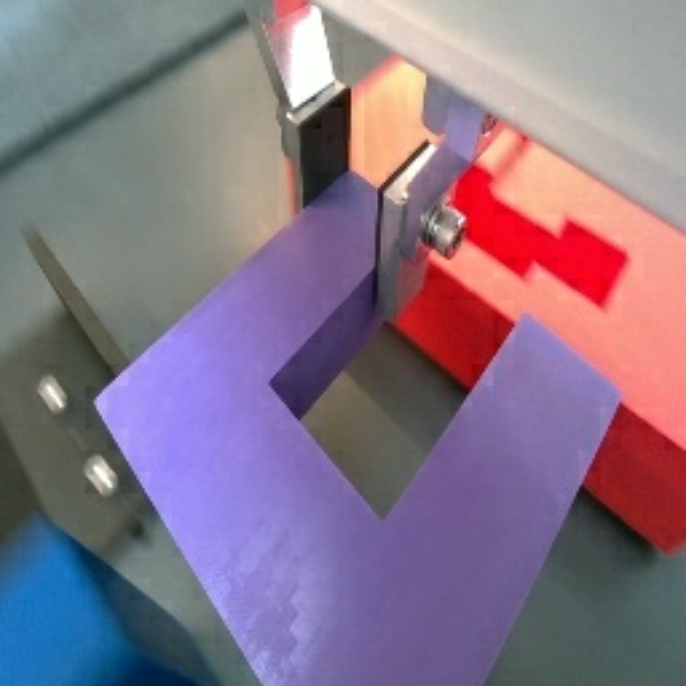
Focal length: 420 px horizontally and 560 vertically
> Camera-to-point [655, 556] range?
19 centimetres.
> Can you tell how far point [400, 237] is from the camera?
12 centimetres.
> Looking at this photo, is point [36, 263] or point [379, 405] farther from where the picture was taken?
Point [36, 263].
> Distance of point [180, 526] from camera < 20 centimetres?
Yes.
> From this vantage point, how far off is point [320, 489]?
10 centimetres.
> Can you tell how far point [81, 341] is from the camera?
24 centimetres.
